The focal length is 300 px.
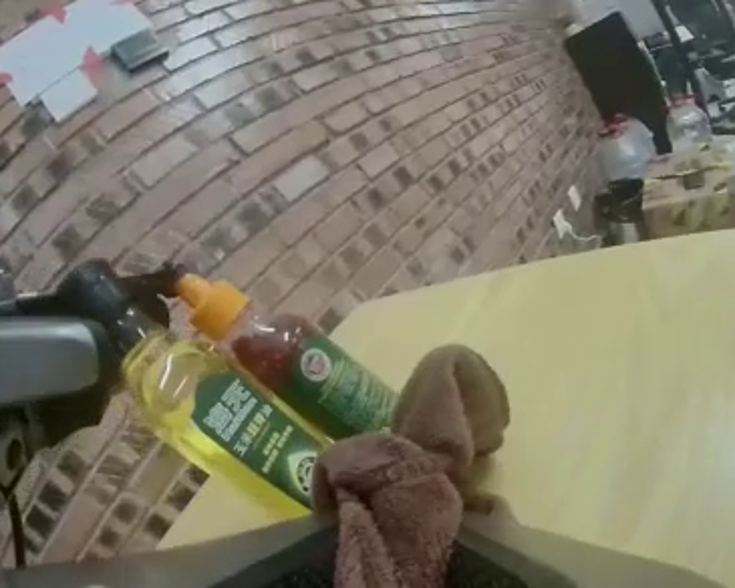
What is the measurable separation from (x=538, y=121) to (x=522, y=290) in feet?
4.172

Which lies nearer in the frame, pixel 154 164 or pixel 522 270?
pixel 522 270

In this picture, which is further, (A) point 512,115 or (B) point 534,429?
(A) point 512,115

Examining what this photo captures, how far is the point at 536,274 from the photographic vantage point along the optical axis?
9.97 inches

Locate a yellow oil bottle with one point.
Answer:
(228, 419)

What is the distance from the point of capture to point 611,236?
4.116 feet

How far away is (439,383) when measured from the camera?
0.334 ft

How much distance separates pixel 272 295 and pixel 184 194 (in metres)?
0.239

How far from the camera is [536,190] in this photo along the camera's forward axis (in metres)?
1.030

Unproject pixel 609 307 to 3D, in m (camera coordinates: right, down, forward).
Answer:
(0.154, 0.002, 0.162)

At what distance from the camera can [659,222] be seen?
88.3 cm

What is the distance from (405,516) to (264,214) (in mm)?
580

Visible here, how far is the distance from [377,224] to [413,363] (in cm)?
45.9

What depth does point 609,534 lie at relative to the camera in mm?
68

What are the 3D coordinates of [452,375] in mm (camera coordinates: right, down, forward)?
(30, 29, 103)

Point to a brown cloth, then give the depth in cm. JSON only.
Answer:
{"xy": [395, 532], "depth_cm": 6.4}

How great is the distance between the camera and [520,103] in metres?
1.071

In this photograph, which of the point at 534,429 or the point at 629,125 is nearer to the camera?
the point at 534,429

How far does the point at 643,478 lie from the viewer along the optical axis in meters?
0.075
